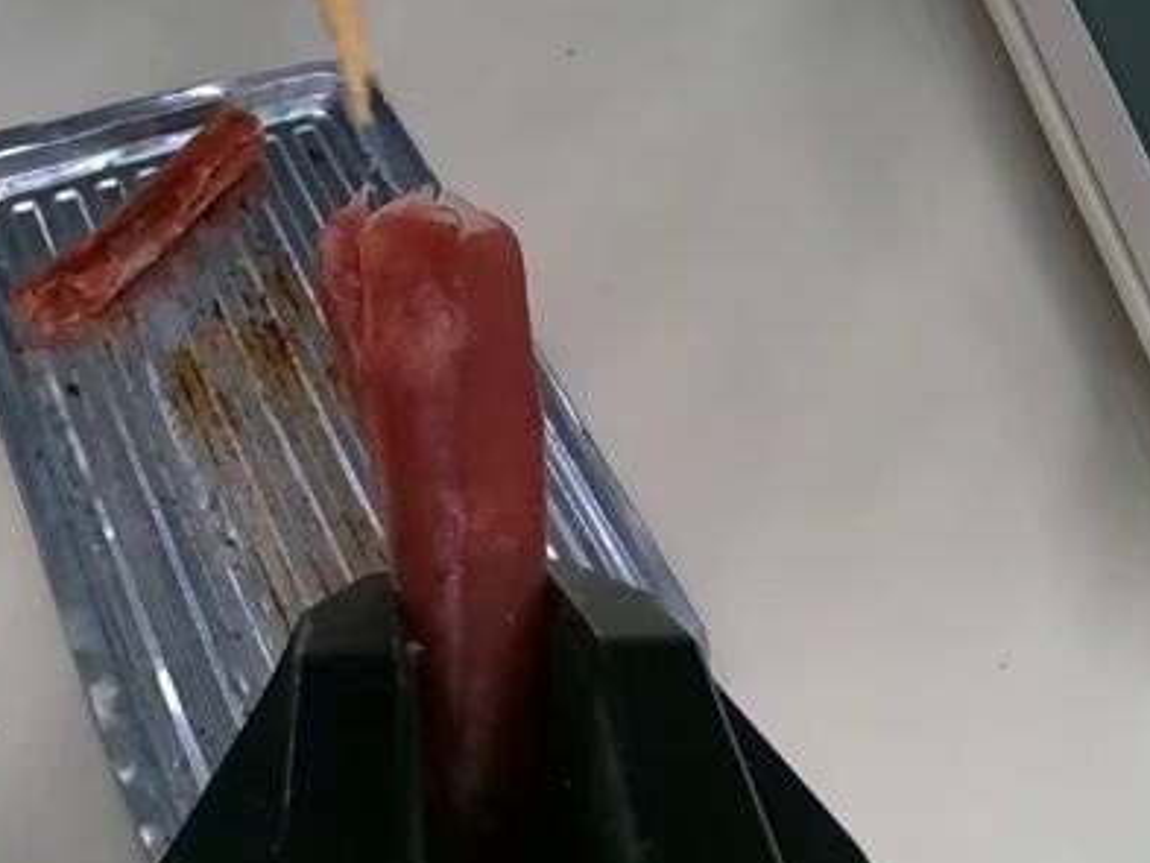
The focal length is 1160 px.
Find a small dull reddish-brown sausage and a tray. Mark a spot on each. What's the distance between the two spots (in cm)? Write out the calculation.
Small dull reddish-brown sausage: at (83, 282), depth ≈ 30.6 cm
Tray: at (185, 451), depth ≈ 30.0 cm
Difference in the image plane ≈ 5.3 cm
Depth difference = 30.6 − 30.0 = 0.6 cm
Straight-line distance = √(difference in the image plane² + depth difference²) = √(5.3² + 0.6²) = 5.3 cm
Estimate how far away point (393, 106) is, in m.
0.362
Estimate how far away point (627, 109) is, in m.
0.374
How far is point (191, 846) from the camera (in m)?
0.066
